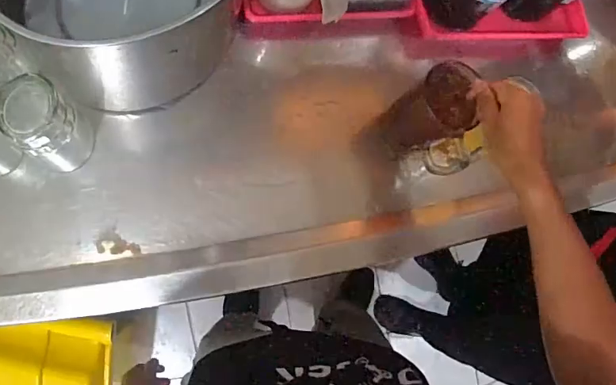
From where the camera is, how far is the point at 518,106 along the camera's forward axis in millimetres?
482

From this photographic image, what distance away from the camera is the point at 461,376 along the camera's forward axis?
4.896ft

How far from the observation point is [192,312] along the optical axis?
137.6 cm

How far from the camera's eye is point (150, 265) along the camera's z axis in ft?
2.608

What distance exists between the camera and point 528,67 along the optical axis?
785mm

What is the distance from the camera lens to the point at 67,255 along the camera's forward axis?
22.75 inches

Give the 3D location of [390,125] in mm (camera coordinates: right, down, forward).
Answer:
(116, -93, 671)

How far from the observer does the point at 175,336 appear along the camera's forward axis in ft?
4.475

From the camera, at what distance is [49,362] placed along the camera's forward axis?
0.774 meters

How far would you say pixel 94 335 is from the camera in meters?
0.844

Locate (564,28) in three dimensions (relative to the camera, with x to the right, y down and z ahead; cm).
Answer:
(47.9, -30.1, 78.1)
